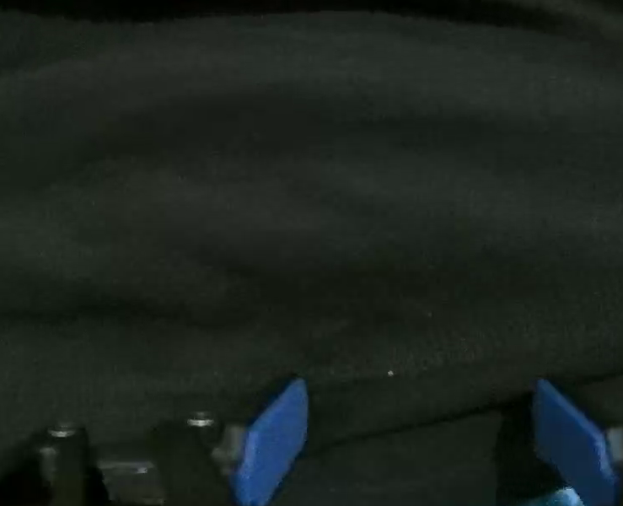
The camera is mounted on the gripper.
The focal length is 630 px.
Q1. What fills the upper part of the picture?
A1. It is a dark, slightly wrinkled piece of fabric.

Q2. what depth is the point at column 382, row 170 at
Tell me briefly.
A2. About 161mm from the camera.

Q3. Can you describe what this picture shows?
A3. A gripper with two blue fingertips is in front of a dark, softly creased cloth in dim light.

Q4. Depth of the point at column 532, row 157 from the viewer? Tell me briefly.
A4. Roughly 161mm from the viewpoint.

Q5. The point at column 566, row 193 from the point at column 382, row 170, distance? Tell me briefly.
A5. approx 50mm

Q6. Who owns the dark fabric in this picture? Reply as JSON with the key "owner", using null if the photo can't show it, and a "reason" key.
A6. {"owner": null, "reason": "The photo can't show who owns the fabric."}

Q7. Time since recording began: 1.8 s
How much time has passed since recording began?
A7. 1.8 seconds

